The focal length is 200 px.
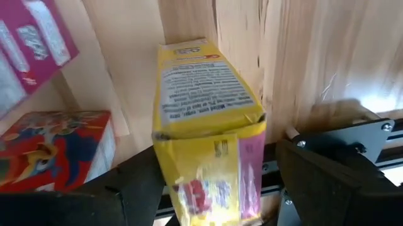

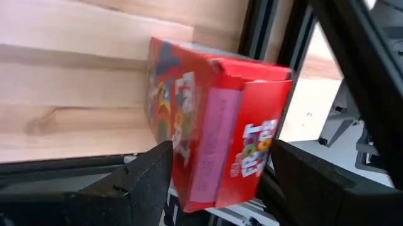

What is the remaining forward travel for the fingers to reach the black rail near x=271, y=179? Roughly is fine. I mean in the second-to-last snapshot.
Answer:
around 12 cm
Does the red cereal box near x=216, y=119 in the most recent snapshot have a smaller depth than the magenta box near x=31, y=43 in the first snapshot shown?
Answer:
yes
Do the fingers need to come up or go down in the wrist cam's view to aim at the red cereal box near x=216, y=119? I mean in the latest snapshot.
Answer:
up
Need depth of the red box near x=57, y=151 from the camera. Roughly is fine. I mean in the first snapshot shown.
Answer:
around 14 cm
